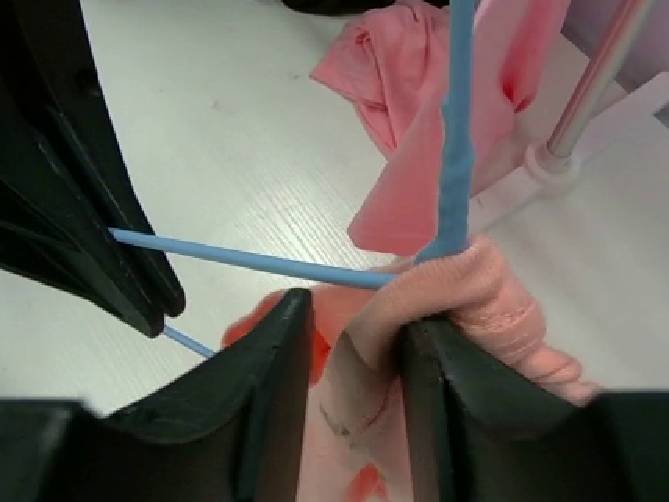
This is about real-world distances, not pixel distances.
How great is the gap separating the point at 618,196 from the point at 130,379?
1.604 ft

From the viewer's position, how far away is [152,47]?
660 mm

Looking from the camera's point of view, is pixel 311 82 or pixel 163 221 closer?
pixel 163 221

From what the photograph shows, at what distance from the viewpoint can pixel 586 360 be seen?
0.538 m

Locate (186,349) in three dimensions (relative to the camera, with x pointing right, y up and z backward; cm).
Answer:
(-12.5, -8.3, -53.2)

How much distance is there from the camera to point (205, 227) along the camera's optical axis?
57.8cm

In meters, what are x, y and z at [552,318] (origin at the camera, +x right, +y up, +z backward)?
(0.197, -0.060, -0.553)

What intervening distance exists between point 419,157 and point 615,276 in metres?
0.293

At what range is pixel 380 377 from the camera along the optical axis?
14.7 centimetres

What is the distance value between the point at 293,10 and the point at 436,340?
2.142 feet

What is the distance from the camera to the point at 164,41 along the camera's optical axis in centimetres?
66.5

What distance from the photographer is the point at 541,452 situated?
43 mm

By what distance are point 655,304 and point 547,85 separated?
0.257m

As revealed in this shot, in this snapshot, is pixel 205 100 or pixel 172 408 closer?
pixel 172 408

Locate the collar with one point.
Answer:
[485, 296]

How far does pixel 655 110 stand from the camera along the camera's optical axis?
0.637m

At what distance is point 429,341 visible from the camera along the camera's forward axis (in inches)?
4.15
